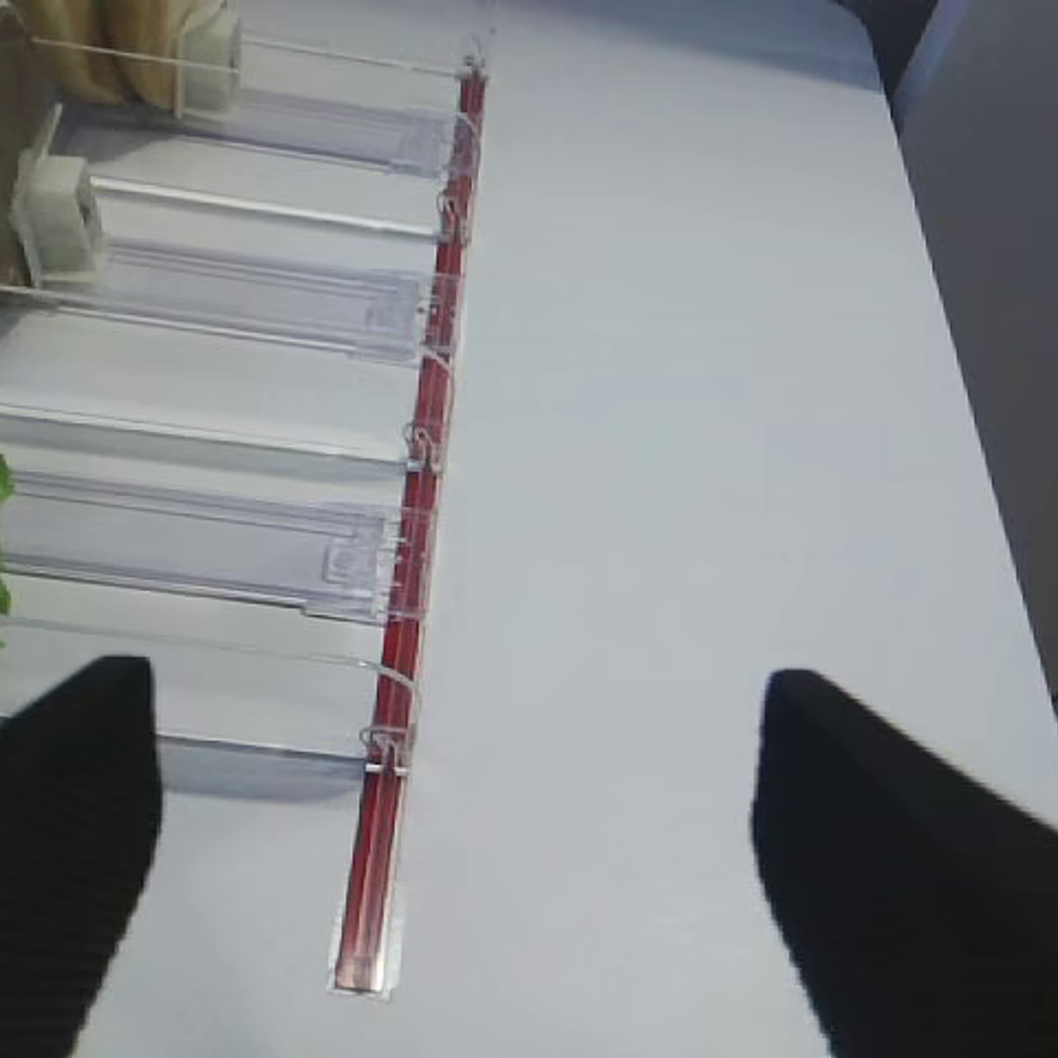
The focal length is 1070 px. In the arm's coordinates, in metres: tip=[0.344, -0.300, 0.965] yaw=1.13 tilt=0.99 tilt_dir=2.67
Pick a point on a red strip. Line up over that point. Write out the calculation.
Red strip: pixel (382, 803)
Spot straight below the gripper: (432, 1007)
Offset right in the picture ≈ -0.015 m
Offset up in the picture ≈ 0.050 m
Picture right, in the arm's axes = (cos(yaw), sin(yaw)) = (cos(1.13), sin(1.13)) = (0.427, 0.904)
Picture up, in the arm's axes = (-sin(yaw), cos(yaw)) = (-0.904, 0.427)
Move = offset right × picture right + offset up × picture up = -0.015 × (0.427, 0.904) + 0.050 × (-0.904, 0.427) = (-0.052, 0.008) m
Goal = tip + move = (0.344, -0.300) + (-0.052, 0.008) = (0.292, -0.292) m
Length of the move = √((-0.052)² + 0.008²) = 0.053 m
Lined up before the move (within 0.02 m)? 0.053 ≥ 0.02, so no
